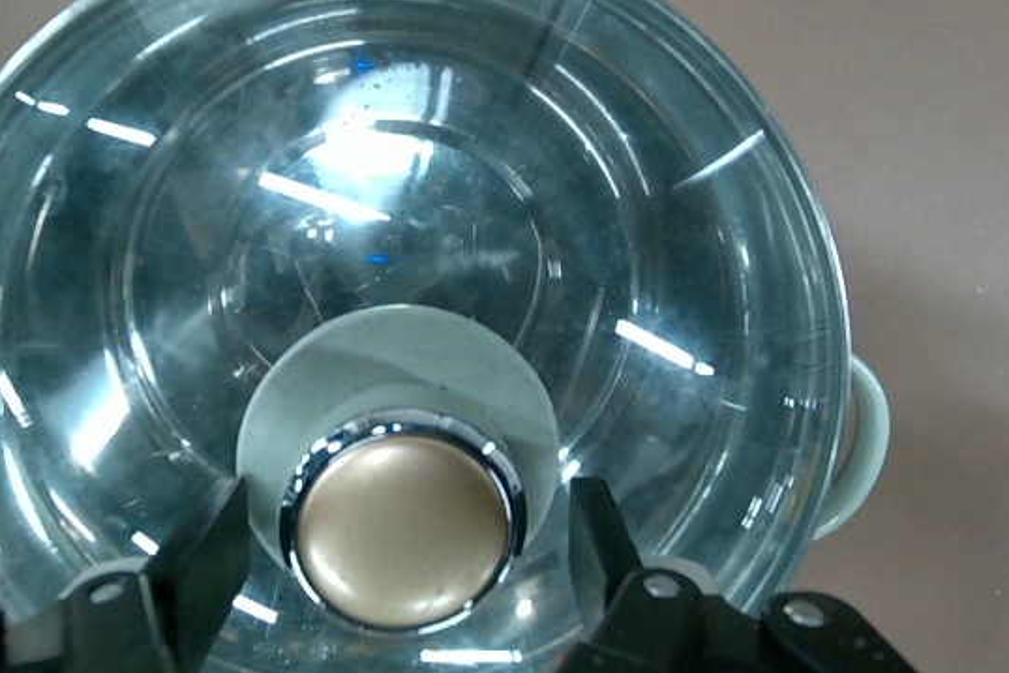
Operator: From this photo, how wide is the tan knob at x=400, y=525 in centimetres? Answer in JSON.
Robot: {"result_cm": 3.9}
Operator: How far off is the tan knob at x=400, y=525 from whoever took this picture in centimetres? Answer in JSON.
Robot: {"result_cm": 13.0}
